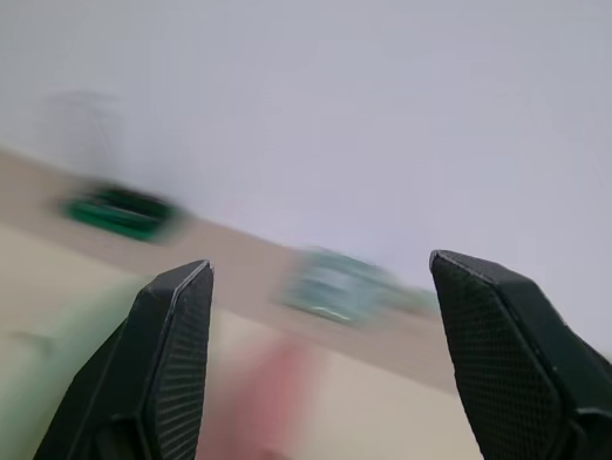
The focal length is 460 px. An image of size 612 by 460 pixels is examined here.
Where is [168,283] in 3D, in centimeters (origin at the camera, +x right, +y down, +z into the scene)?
(-2.4, 0.9, 7.9)

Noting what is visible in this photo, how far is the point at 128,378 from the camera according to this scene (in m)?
0.059

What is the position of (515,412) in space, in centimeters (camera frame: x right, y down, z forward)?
(3.0, 2.7, 6.8)

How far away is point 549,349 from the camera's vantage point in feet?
0.212

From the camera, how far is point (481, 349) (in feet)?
0.259

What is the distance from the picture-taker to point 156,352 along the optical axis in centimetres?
6.3

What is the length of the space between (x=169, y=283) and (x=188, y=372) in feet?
0.051

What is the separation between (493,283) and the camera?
7.6 cm

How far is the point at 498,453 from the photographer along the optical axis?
73mm

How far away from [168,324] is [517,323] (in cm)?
5.2

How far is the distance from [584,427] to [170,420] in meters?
0.055

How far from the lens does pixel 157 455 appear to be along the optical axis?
2.36 inches

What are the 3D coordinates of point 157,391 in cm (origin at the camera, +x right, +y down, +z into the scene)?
(-2.0, 2.2, 6.0)

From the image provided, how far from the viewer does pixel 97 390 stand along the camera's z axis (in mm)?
59

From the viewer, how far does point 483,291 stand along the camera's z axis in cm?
7.8
